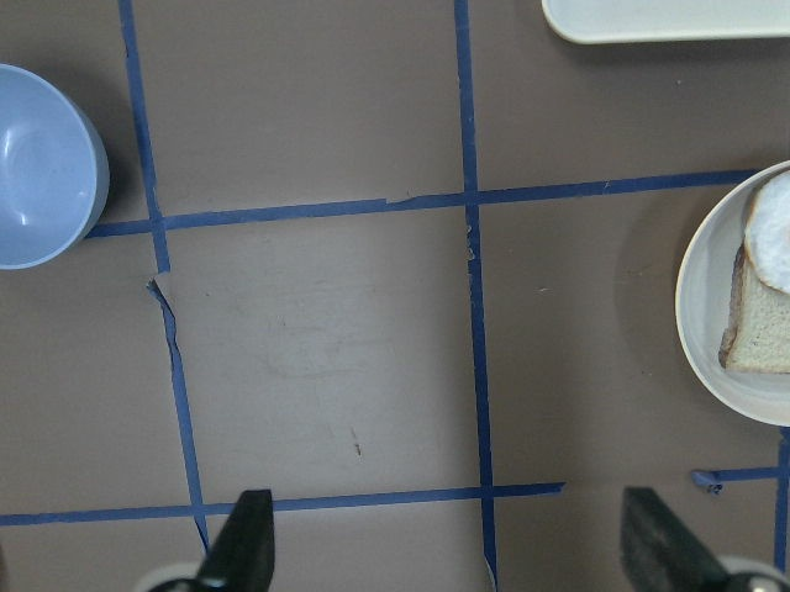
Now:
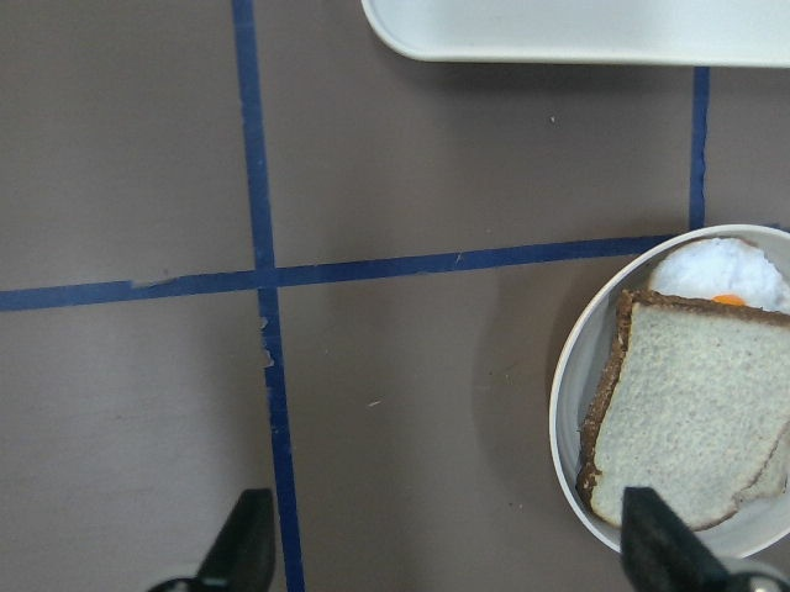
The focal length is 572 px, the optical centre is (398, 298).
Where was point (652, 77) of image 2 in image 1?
[758, 48]
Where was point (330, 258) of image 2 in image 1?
[515, 184]
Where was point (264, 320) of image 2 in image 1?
[469, 227]
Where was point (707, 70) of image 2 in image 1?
out of view
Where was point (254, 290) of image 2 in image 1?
[463, 206]
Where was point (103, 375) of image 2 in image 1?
[365, 261]
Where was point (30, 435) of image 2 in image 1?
[319, 300]
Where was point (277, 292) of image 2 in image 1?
[478, 208]
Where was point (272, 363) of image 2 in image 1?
[473, 257]
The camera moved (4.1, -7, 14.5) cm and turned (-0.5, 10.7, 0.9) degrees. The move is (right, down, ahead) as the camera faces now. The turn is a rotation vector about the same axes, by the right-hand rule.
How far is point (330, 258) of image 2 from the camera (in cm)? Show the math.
Match in image 1: (515, 184)
Lens distortion: small
Corrected for the turn = (515, 184) rotated by (0.5, -10.7, -0.9) degrees = (405, 180)
Shift in y = 180 - 258 = -78 px
Pixels from centre = 180 - 298 = -118 px
Depth = (focal length * move down - pixels from centre * move ahead) / shift = (572 * (-7) - (-118) * 14.5) / (-78) = (-4004 - (-1711)) / (-78) = -2293 / (-78) = 29.4 cm
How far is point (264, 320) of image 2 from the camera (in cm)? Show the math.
Match in image 1: (469, 227)
Lens distortion: small
Corrected for the turn = (469, 227) rotated by (0.5, -10.7, -0.9) degrees = (361, 222)
Shift in y = 222 - 320 = -98 px
Pixels from centre = 222 - 298 = -76 px
Depth = (focal length * move down - pixels from centre * move ahead) / shift = (572 * (-7) - (-76) * 14.5) / (-98) = (-4004 - (-1102)) / (-98) = -2902 / (-98) = 29.6 cm
